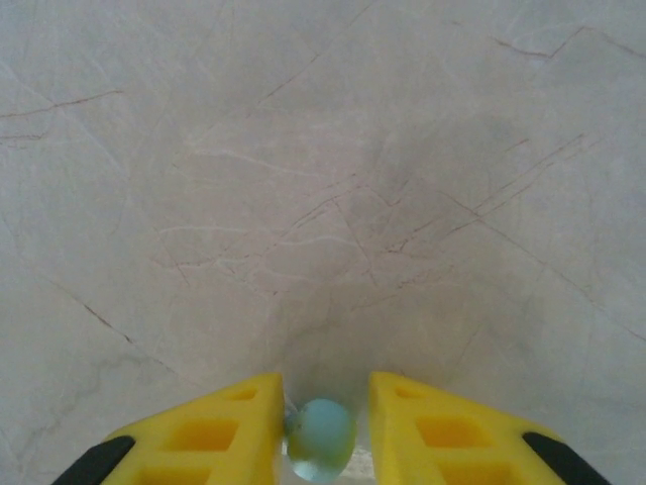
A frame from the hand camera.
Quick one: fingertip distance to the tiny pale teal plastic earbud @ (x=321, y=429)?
0.8 cm
